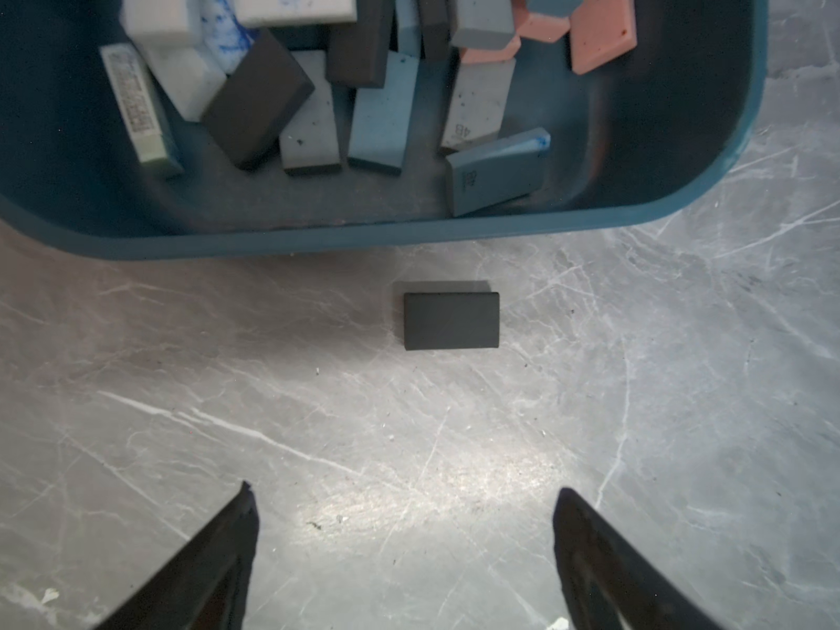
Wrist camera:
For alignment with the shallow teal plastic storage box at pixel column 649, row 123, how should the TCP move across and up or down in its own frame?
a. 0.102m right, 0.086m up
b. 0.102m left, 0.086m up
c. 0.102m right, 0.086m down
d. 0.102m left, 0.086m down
a
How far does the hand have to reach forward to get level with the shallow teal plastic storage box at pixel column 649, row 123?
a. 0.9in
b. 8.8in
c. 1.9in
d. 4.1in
d
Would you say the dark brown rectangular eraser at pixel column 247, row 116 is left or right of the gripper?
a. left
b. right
a
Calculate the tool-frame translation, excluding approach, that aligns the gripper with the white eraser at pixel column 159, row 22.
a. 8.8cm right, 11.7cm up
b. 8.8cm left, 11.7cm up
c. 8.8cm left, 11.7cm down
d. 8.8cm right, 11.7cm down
b
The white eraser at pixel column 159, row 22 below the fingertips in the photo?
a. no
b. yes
a
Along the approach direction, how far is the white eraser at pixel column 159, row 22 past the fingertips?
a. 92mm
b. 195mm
a
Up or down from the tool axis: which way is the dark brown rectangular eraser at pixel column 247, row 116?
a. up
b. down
a
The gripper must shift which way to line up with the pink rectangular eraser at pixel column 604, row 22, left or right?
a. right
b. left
a
